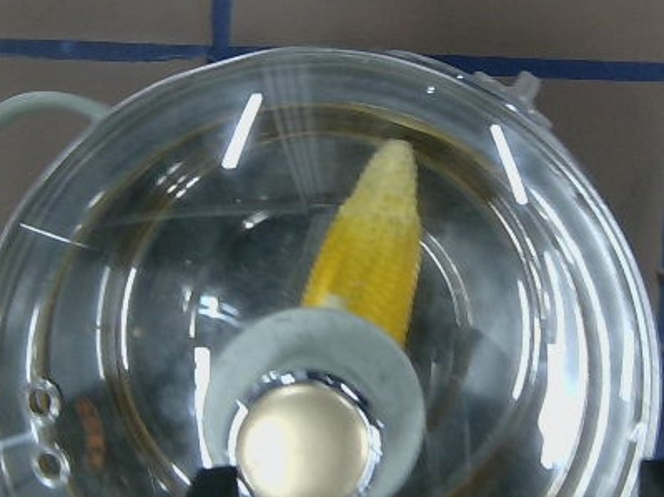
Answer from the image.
depth check: the spot at (14, 454) beyond the spot at (275, 339)? (Y/N)
Answer:
Y.
The spot at (275, 339) is how far from the spot at (574, 208) in cm?
Answer:
About 12.1 centimeters apart.
Find the distance between the spot at (393, 388) and the camera. Give it in cm.
Answer:
The camera is 24.0 centimeters from the spot at (393, 388).
Give me the range from the camera to the spot at (574, 208). Give it in cm.
Answer:
27.7 centimeters from the camera.
Which of the spot at (573, 314) and the spot at (263, 308) is at the front, depth-wise?
Answer:
The nearer one is the spot at (573, 314).
Quick check: how far is the spot at (107, 306) from the spot at (14, 454) in cm?
Answer:
I get 6.6 centimeters.
Along the viewing direction, how far away is the spot at (107, 306) in cm?
Answer:
Around 32.9 centimeters.
Give the 3D distance separating the spot at (393, 388) and the spot at (263, 308). Give it in cm.
Answer:
roughly 14.1 centimeters
